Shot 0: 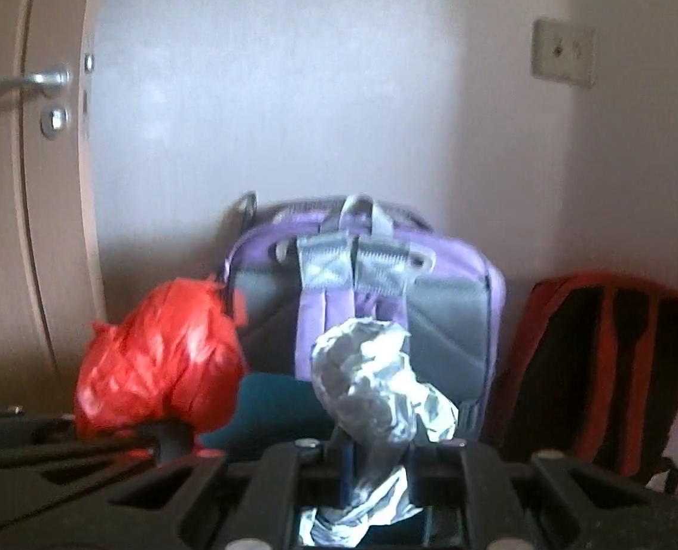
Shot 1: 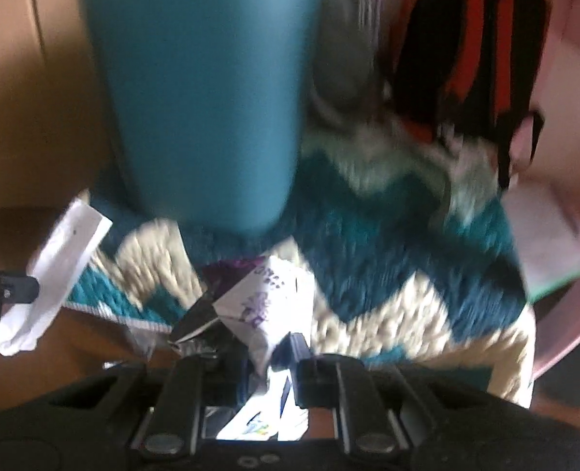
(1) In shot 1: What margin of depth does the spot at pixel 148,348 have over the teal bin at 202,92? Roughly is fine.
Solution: Approximately 389 mm.
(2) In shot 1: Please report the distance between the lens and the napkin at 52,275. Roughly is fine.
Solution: Approximately 236 mm.
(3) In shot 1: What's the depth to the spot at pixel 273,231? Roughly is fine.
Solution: Approximately 401 mm.
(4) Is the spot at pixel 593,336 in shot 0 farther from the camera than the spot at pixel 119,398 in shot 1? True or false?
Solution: True.
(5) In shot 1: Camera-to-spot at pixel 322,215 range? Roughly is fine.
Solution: Approximately 428 mm.
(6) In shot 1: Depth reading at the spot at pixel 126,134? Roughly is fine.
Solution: Approximately 313 mm.
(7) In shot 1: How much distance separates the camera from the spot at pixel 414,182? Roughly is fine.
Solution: Approximately 496 mm.
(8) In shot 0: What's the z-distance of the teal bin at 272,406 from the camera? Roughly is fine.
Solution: Approximately 400 mm.
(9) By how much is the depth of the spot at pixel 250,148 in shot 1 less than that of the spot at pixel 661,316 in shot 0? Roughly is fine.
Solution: 159 mm.
